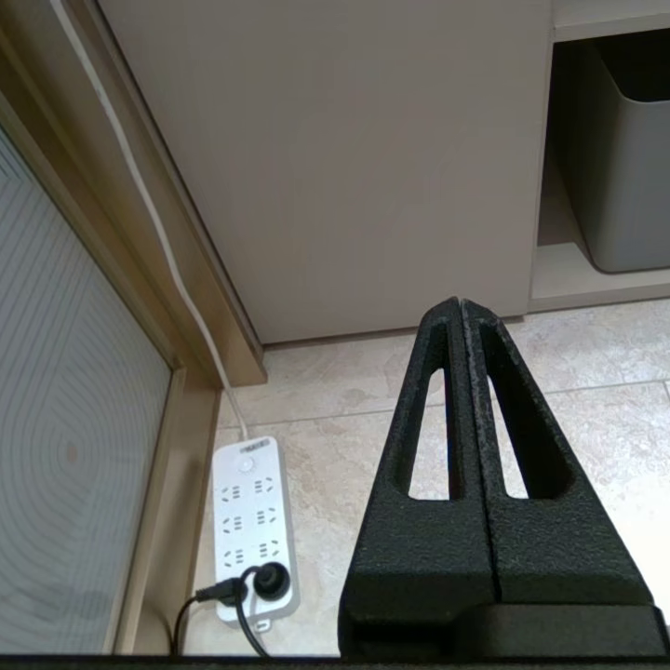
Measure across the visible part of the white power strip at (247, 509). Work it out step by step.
True span ≈ 24.1 cm
Endpoints: (239, 442), (263, 630)
Span in pixels = √((263 − 239)² + (630 − 442)²) = 190 px
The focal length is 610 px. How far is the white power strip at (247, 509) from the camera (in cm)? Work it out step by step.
Distance = focal length × true span ÷ span in pixels = 610 × 24.1 ÷ 190 = 77.4 cm
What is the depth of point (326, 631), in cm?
70.4
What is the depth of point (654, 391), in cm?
85.2
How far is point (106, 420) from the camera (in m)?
0.633
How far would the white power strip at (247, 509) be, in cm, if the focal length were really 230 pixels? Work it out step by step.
Distance = focal length × true span ÷ span in pixels = 230 × 24.1 ÷ 190 = 29.2 cm
